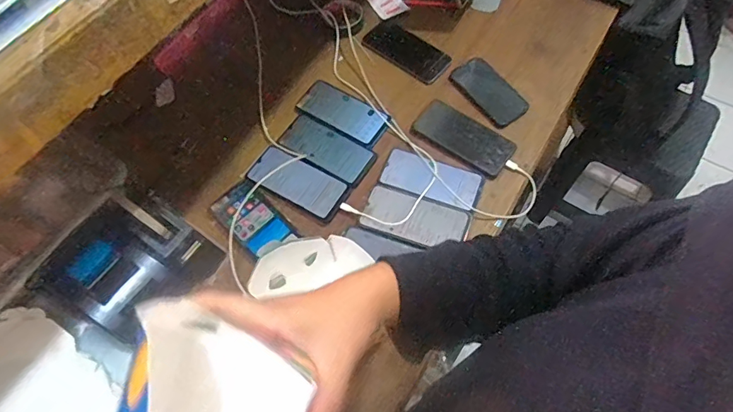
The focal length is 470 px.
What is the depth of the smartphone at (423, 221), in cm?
74.3
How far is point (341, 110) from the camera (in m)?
0.82
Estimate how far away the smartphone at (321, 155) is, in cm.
78.9
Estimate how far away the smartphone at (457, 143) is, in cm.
80.7
